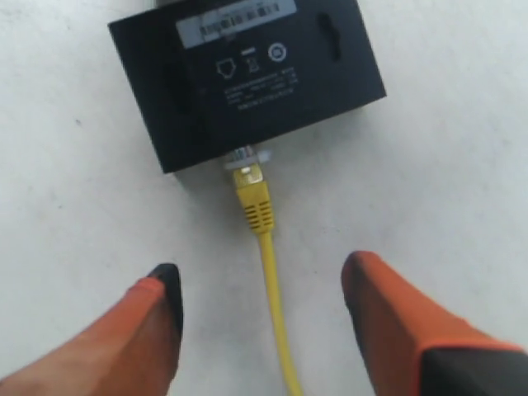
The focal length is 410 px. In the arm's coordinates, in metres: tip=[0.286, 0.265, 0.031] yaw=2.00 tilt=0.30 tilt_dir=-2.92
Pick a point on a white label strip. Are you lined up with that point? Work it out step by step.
White label strip: pixel (242, 16)
Spot straight below the gripper: (257, 256)
Offset right in the picture ≈ -0.008 m
Offset up in the picture ≈ 0.090 m
Picture right, in the arm's axes = (cos(yaw), sin(yaw)) = (cos(2.00), sin(2.00)) = (-0.416, 0.909)
Picture up, in the arm's axes = (-sin(yaw), cos(yaw)) = (-0.909, -0.416)
Move = offset right × picture right + offset up × picture up = -0.008 × (-0.416, 0.909) + 0.090 × (-0.909, -0.416) = (-0.078, -0.045) m
Target = tip + move = (0.286, 0.265) + (-0.078, -0.045) = (0.208, 0.220) m
Distance to move = √((-0.078)² + (-0.045)²) = 0.090 m
Lined up (within 0.02 m)? 0.090 ≥ 0.02, so no
